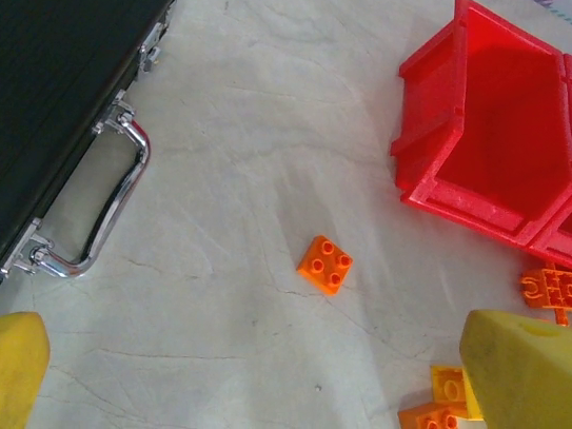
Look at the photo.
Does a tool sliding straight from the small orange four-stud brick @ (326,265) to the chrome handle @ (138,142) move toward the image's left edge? yes
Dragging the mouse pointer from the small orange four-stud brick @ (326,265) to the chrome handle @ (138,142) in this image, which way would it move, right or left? left
